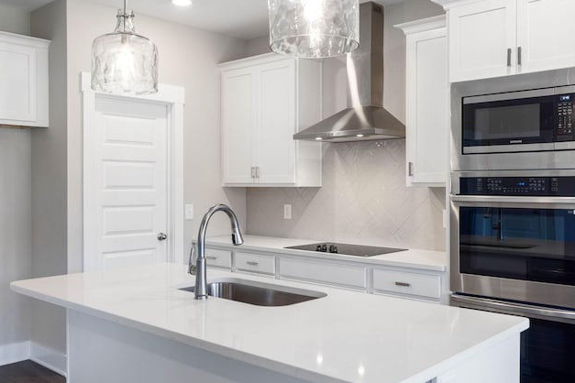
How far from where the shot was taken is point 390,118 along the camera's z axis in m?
3.82

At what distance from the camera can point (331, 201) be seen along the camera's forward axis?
4.52 m

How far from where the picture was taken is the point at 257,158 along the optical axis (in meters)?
4.63

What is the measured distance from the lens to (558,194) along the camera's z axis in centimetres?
276

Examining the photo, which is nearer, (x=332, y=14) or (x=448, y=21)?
(x=332, y=14)

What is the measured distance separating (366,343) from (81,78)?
10.4ft

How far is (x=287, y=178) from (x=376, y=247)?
89 centimetres

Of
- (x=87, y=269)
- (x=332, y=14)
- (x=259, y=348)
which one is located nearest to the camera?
(x=259, y=348)

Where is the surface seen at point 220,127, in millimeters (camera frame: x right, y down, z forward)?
(-595, -567, 4968)

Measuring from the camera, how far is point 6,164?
165 inches

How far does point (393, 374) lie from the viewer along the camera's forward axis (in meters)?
1.36

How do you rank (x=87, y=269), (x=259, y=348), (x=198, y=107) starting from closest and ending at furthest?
(x=259, y=348) → (x=87, y=269) → (x=198, y=107)

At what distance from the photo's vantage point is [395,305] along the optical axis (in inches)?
84.3

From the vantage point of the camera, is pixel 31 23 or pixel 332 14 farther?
pixel 31 23

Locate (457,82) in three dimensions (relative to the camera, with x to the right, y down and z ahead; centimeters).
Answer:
(95, -61, 314)

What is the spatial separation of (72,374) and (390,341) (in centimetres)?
173

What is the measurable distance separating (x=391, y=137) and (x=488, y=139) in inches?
37.9

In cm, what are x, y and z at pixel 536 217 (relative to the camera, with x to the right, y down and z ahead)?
(127, 13, 285)

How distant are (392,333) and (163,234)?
124 inches

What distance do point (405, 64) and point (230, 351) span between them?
112 inches

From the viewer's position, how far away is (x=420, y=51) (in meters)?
3.55

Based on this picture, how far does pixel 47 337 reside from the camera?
4168 mm

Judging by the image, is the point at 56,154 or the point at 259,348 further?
the point at 56,154
